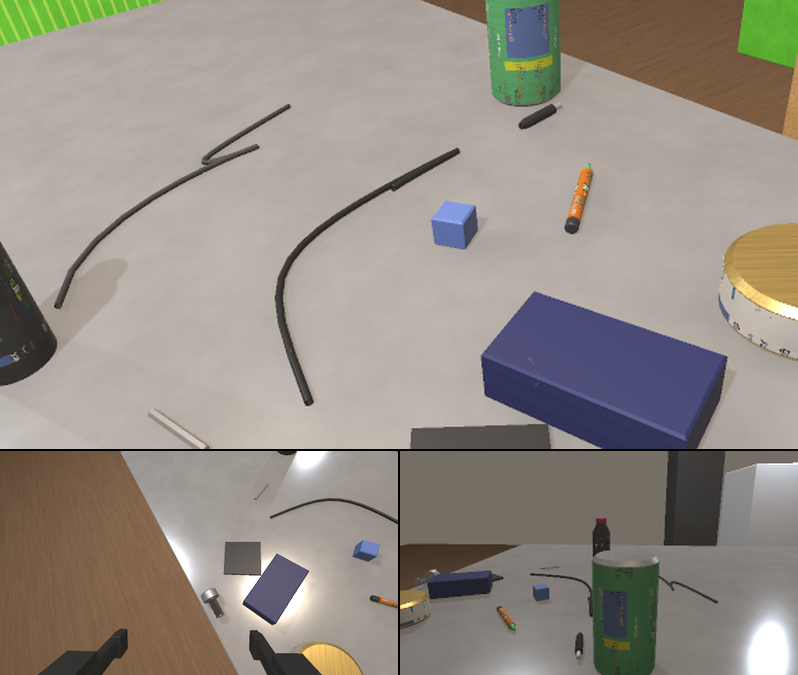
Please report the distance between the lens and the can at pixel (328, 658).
roughly 24.0 cm
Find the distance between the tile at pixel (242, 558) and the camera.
roughly 34.9 cm
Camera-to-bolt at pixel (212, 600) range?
roughly 31.1 cm
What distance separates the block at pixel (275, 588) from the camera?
roughly 28.9 cm
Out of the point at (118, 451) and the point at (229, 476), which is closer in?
the point at (229, 476)
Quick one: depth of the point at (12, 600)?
roughly 124.9 cm
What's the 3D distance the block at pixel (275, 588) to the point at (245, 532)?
roughly 13.9 cm
